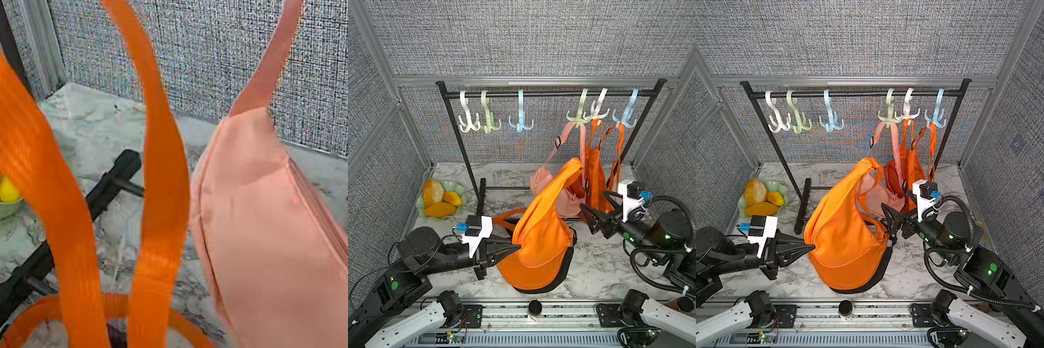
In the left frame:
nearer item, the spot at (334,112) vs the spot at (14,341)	the spot at (14,341)
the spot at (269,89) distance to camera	37.4 cm
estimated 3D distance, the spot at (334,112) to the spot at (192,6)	26.8 cm
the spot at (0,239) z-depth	71.9 cm
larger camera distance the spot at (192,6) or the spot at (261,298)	the spot at (192,6)
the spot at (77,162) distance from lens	82.8 cm
